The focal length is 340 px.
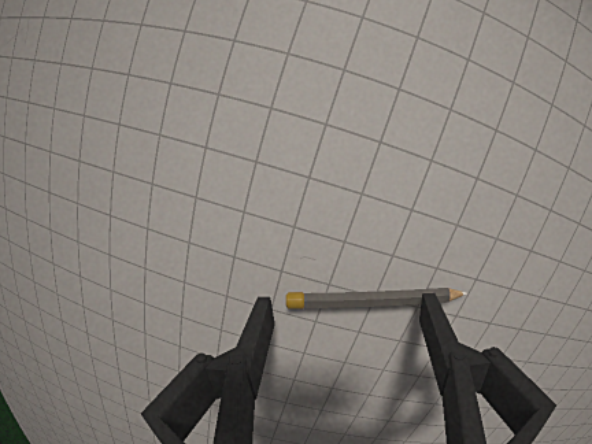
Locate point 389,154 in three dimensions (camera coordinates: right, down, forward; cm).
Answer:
(4.1, -3.0, 14.3)

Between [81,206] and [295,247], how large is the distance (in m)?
0.125

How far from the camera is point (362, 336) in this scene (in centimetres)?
17.9

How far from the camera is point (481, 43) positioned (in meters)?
0.119

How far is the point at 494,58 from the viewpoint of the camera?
121 millimetres

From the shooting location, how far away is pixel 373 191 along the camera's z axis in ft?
0.491

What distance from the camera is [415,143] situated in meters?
0.140

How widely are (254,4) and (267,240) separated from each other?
0.357 feet

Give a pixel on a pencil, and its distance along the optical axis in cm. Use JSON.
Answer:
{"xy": [366, 298], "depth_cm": 16.1}

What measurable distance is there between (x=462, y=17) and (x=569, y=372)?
0.255 m

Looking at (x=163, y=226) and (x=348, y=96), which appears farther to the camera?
(x=163, y=226)

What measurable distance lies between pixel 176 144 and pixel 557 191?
192 mm

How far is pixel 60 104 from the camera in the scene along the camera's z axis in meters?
0.150

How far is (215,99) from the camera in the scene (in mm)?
143

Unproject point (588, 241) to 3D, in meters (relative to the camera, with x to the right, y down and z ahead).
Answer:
(0.168, 0.011, 0.144)

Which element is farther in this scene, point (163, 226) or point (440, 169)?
point (163, 226)

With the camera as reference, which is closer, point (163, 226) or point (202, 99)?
point (202, 99)

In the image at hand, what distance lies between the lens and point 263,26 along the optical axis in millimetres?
129
